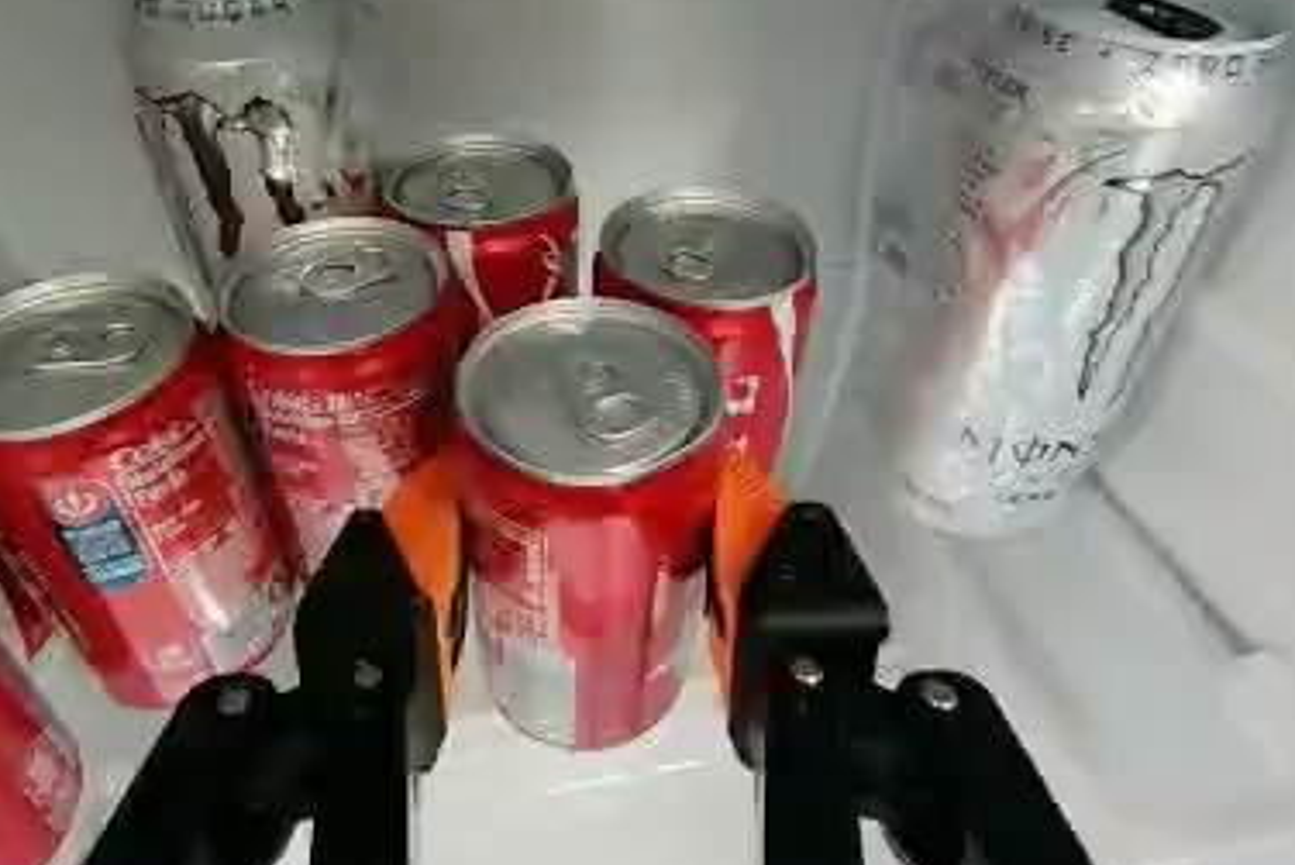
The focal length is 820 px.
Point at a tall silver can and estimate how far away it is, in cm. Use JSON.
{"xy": [1110, 108], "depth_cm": 17.4}
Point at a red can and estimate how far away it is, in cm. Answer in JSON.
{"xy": [77, 408], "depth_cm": 16.2}
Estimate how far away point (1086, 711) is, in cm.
22.7
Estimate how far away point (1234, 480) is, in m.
0.223
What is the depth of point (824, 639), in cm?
12.4
